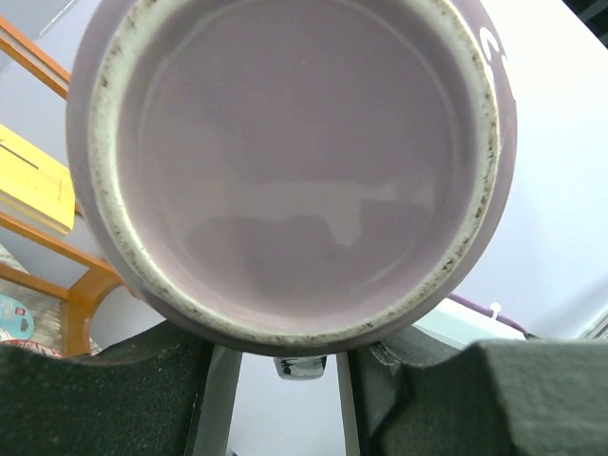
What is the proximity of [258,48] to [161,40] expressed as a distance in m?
0.016

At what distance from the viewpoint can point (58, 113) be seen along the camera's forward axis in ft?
2.142

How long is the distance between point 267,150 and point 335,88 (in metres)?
0.016

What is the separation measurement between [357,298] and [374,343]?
1.1 centimetres

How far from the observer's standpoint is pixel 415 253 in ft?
0.240

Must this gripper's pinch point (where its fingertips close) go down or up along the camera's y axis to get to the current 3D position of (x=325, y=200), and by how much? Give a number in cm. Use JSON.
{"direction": "up", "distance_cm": 2.5}

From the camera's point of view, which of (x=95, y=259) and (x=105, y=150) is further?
(x=95, y=259)

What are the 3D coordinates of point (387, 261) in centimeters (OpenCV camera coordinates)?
(1.6, 0.6, 7.4)

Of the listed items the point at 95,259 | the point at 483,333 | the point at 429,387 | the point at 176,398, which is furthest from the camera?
the point at 95,259

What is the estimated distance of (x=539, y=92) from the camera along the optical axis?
60.9cm

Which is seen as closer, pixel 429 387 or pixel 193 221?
pixel 429 387

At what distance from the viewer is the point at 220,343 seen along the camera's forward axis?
7.4cm

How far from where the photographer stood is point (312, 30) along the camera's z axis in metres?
0.062

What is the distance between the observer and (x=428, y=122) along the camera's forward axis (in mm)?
66

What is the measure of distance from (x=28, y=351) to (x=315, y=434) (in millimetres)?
685

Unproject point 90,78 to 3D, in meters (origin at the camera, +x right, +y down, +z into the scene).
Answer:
(-0.034, -0.024, 0.058)

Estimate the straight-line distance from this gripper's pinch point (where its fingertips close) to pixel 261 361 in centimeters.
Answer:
51.9

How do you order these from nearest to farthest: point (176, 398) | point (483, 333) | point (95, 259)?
point (176, 398)
point (483, 333)
point (95, 259)

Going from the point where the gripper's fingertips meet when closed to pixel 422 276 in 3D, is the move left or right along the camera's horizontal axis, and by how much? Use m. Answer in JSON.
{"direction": "right", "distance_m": 0.029}

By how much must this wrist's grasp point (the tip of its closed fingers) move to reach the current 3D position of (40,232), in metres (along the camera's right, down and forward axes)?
(-0.288, -0.019, 0.258)

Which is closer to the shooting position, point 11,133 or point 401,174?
point 401,174

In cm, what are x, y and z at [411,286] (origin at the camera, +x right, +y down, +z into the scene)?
(2.0, 1.0, 7.2)

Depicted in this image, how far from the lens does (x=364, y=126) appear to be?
6.8 cm

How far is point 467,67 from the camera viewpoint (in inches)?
2.37

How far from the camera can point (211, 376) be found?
0.287ft

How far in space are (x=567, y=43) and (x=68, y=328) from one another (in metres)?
0.903

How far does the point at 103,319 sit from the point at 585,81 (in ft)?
2.966
